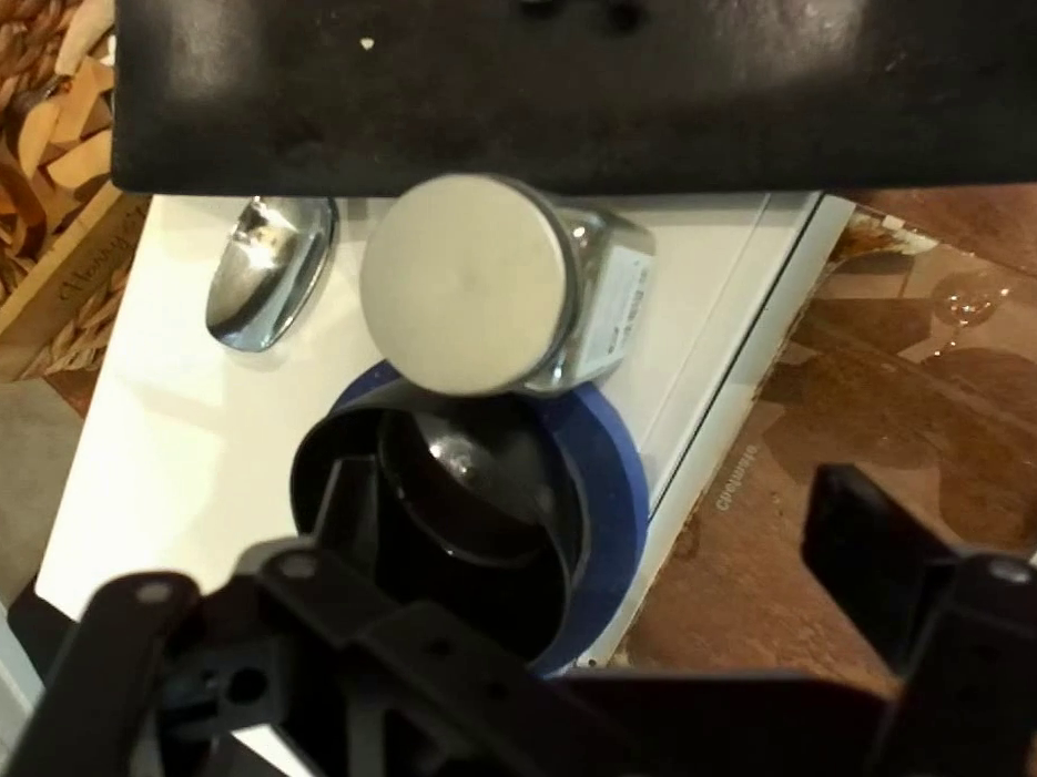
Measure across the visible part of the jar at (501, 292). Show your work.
Real size ≈ 3.9 cm
Endpoints: (476, 394), (527, 186)
Apparent size = √((527 − 476)² + (394 − 186)²) = 214 px
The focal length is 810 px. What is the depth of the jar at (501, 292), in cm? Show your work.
Distance from the camera = focal length × real size / apparent size = 810 × 3.9 / 214 = 14.8 cm
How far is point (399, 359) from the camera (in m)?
0.159
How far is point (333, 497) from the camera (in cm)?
13.9
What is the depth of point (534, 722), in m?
0.078
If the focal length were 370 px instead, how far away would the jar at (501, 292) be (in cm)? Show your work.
Distance from the camera = focal length × real size / apparent size = 370 × 3.9 / 214 = 6.7 cm
